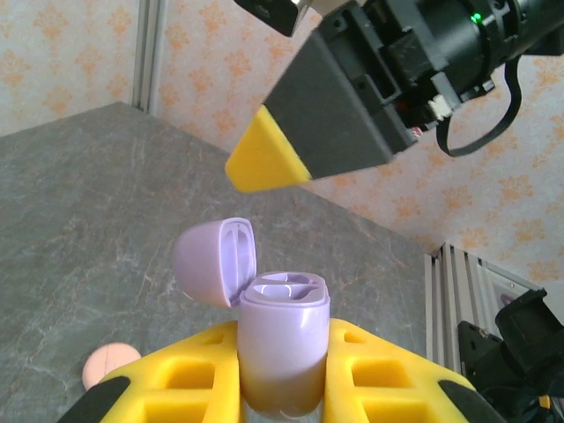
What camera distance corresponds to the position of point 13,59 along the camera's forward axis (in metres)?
0.504

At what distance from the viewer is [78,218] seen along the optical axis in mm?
454

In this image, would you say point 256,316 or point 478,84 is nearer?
point 256,316

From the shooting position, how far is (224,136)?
77.4 centimetres

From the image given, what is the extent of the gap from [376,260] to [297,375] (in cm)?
54.8

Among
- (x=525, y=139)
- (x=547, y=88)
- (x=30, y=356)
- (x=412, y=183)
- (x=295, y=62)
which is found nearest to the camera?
(x=295, y=62)

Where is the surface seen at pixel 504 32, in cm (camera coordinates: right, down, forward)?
(11.0, -8.8, 16.7)

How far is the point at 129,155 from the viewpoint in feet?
1.970

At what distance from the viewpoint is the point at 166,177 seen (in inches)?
22.99

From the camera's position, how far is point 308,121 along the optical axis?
13.6 centimetres

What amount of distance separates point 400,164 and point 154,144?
47.1 centimetres

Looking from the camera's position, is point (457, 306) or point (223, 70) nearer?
point (457, 306)

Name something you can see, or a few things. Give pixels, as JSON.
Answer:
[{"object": "pink case", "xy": [110, 366]}]

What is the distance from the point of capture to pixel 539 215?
622 mm

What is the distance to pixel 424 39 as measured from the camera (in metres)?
0.136

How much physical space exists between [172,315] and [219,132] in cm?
48.6

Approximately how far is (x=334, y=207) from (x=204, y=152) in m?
0.277

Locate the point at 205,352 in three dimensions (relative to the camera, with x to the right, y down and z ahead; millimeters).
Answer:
(-15, 29, 72)
